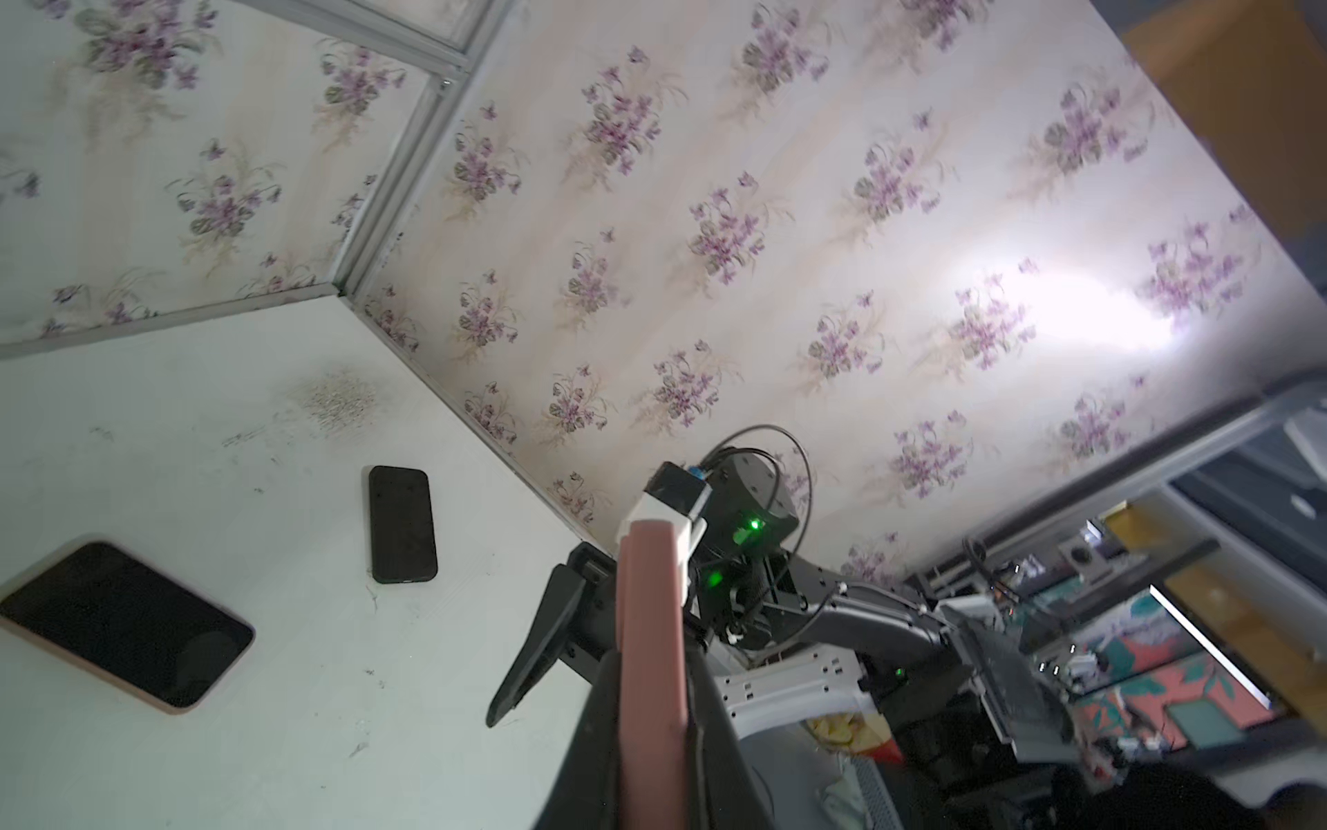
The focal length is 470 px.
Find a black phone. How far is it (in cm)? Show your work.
Position in the image: (398, 488)
Endpoints: (400, 467), (405, 582)
Apparent span = √((405 - 400)² + (582 - 467)²) = 115 px
Real span ≈ 14.8 cm
Depth = focal length · real span / apparent span = 470 · 14.8 / 115 = 60.5 cm
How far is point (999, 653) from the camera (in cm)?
75.7
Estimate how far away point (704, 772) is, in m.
0.06
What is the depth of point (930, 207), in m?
0.63
